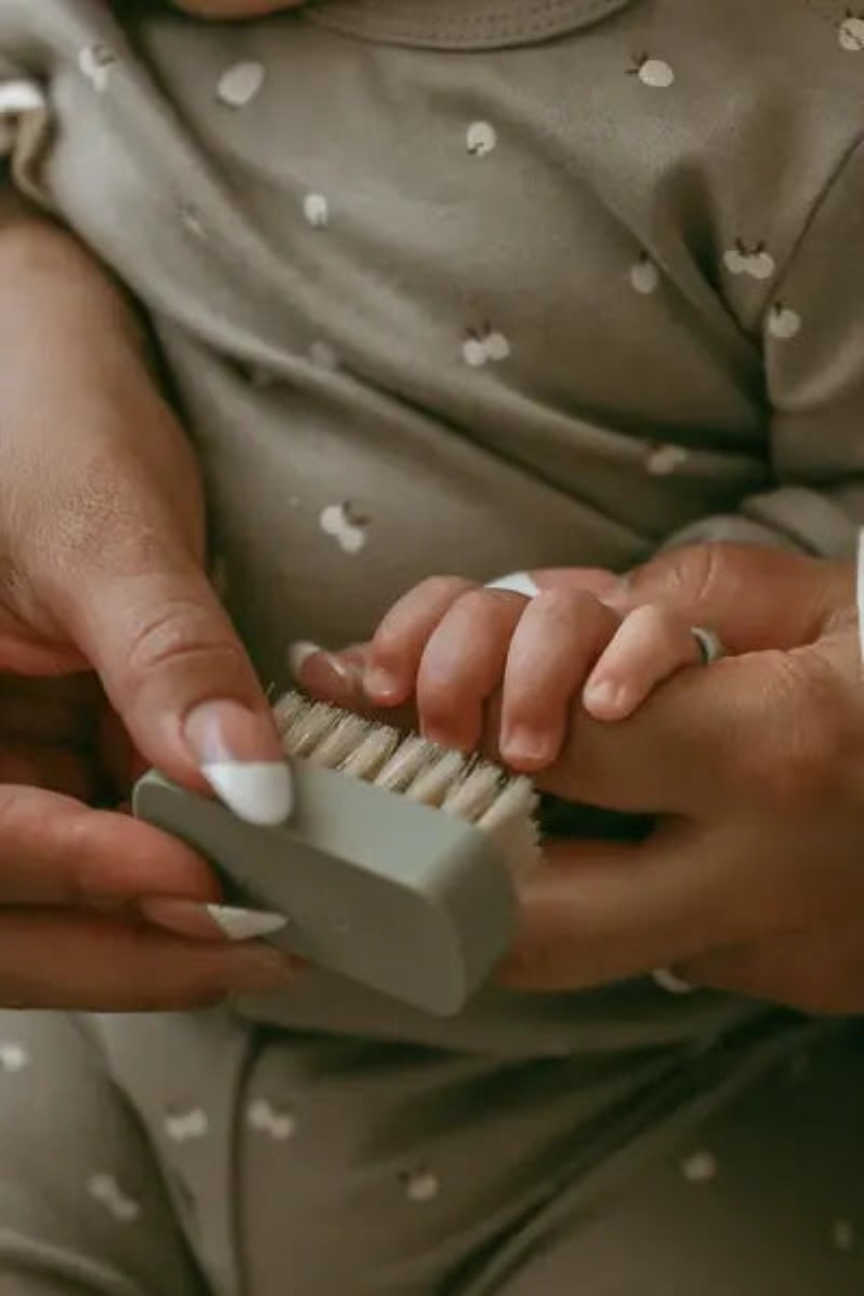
The distance from pixel (843,811) to the natural bristle brush head @ (376,854) is 98 mm.
Measured from the camera, pixel (852,856) is 467 mm away.
From the lens, the natural bristle brush head @ (376,854) is about 397 mm away.
